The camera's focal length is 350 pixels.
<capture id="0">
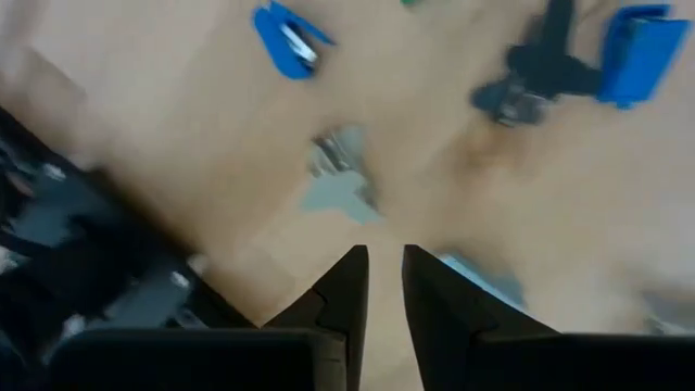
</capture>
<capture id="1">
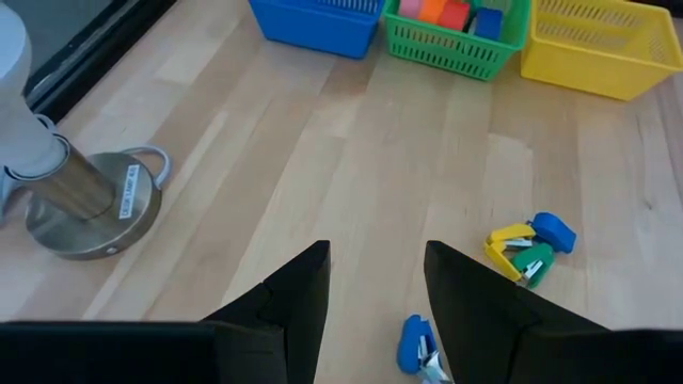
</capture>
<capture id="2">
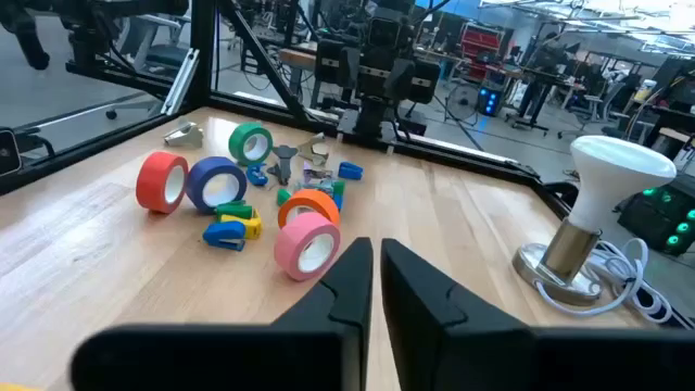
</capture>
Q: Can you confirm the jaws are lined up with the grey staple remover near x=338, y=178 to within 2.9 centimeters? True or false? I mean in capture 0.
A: True.
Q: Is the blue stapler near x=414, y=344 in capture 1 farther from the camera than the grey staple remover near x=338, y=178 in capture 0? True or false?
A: True.
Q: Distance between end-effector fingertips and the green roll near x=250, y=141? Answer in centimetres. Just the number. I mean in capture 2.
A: 44.2
